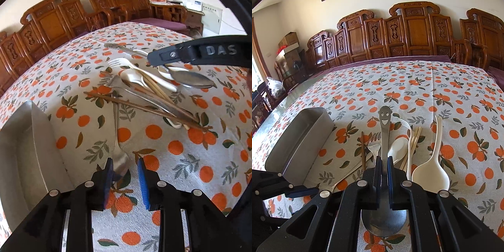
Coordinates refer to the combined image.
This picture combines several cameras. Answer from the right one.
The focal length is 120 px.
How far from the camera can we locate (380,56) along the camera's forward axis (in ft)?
3.800

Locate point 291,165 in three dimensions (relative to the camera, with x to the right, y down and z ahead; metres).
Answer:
(-0.160, 0.070, 0.169)

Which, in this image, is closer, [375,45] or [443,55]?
[443,55]

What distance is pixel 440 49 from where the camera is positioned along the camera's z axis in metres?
0.861

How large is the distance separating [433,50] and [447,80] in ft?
2.850

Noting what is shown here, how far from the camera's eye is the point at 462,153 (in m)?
0.161

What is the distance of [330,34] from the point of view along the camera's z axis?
1.185 m

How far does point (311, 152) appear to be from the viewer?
0.219 meters

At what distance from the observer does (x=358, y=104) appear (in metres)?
0.335

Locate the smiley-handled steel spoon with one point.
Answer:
(384, 124)

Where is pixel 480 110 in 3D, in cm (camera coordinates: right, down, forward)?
(25.1, -4.1, 21.2)

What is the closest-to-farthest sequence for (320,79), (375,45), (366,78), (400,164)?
(400,164)
(366,78)
(320,79)
(375,45)

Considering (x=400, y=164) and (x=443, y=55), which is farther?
(x=443, y=55)

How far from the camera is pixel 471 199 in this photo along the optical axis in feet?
0.347

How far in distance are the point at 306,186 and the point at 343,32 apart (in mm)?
1631

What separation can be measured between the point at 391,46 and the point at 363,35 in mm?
366

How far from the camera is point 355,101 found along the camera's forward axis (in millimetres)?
354

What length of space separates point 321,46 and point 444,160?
76.97 inches
